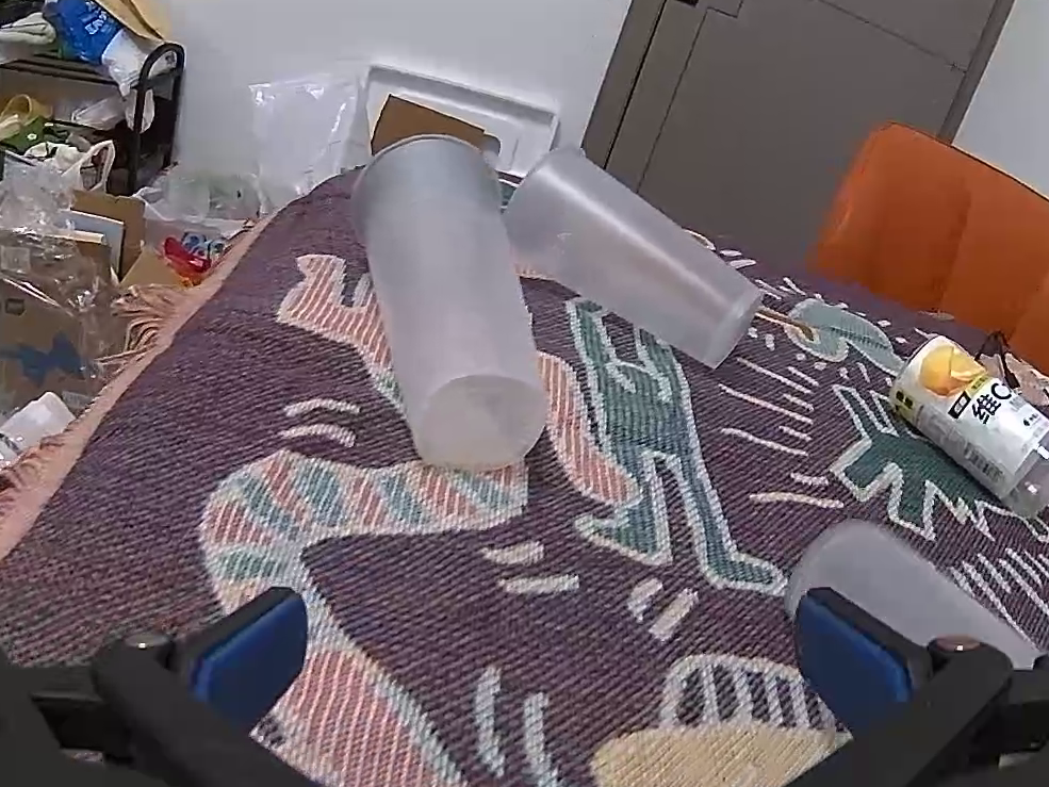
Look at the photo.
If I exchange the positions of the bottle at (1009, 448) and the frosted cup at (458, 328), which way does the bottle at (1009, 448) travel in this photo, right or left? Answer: left
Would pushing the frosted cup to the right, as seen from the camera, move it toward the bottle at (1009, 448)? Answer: yes
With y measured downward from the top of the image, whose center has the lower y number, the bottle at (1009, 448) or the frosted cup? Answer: the frosted cup
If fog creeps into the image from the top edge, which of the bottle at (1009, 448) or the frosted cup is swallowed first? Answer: the frosted cup
